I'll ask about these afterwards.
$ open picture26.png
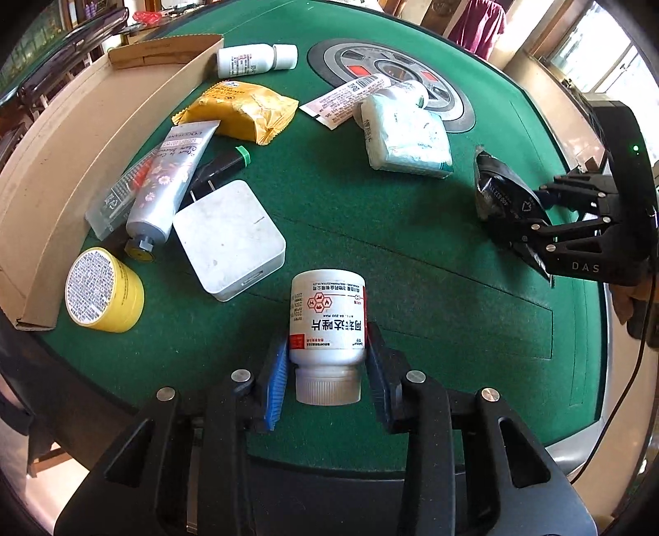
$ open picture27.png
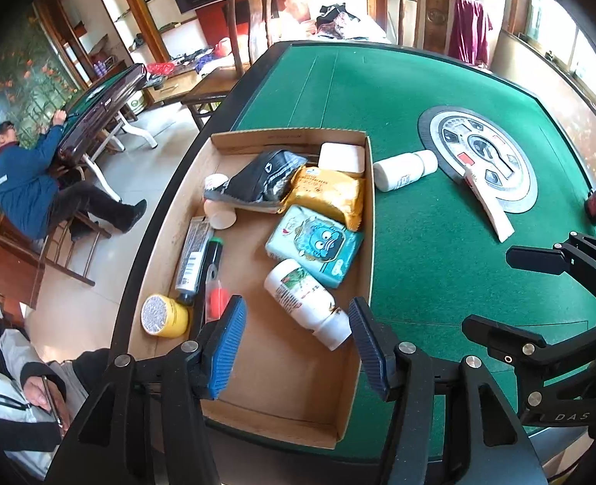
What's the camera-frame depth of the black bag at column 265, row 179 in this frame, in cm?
21.7
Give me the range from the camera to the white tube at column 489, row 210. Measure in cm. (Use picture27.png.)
20.5
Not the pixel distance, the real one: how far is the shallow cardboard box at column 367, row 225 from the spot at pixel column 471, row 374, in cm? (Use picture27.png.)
15.6
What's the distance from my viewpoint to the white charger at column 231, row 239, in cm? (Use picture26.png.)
11.9
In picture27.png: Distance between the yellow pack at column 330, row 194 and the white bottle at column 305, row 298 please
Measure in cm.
9.9
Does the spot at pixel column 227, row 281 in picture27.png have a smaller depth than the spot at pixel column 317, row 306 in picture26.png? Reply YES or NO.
NO
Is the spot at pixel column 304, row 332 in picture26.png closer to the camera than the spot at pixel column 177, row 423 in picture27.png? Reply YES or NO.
NO
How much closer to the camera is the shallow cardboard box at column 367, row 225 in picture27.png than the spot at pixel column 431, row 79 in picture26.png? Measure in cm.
7.3
